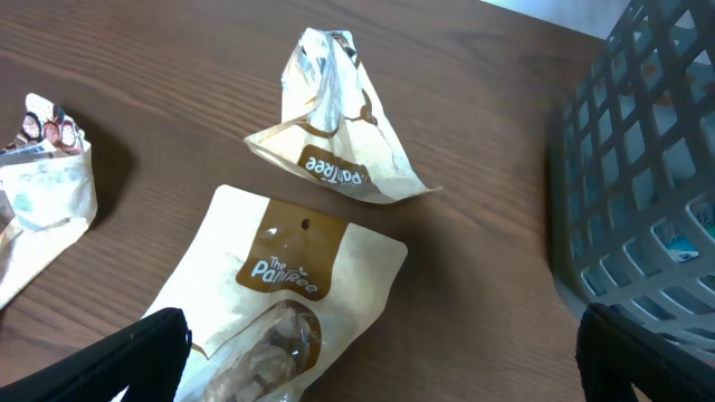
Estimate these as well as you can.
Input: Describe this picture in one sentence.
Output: Between two black gripper fingers, three cream and brown packets, some folded or crumpled, lie on a wooden surface beside a grey-green plastic basket with a lattice of holes.
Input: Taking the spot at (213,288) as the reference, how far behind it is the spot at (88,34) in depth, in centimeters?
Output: Approximately 12.2 centimeters.
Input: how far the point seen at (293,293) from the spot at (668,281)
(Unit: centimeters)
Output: Around 20.4 centimeters.
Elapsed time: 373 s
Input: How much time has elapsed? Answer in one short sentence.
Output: The elapsed time is 373 s.
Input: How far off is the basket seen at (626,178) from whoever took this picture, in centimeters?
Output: Estimated at 20.7 centimeters.
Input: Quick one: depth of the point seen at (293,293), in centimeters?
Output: Roughly 22.8 centimeters.
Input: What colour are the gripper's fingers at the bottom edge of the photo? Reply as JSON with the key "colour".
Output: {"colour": "black"}
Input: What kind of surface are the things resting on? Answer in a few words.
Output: A brown wood-grain surface
